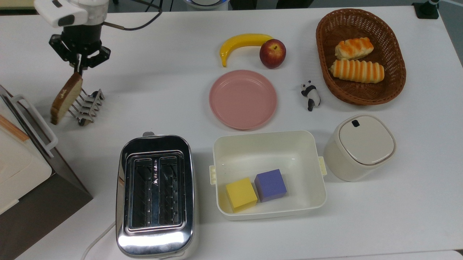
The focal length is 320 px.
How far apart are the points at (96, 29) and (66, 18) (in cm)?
7.8
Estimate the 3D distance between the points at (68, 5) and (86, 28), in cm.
6.2
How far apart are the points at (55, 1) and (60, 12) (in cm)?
2.6
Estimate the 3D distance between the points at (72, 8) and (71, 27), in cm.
6.3
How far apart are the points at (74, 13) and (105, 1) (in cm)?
6.4
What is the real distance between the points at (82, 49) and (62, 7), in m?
0.137
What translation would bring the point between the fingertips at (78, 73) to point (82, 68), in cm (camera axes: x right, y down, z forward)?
2.0, -0.8, -2.1
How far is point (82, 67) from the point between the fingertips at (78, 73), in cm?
3.1
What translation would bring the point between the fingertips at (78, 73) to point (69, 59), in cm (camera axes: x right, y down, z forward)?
0.0, -2.4, -4.4
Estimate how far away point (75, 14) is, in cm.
60.9
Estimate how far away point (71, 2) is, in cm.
60.4
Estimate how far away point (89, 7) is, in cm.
61.3
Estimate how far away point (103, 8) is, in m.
0.637
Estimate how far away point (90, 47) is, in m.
0.722
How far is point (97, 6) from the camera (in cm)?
62.1
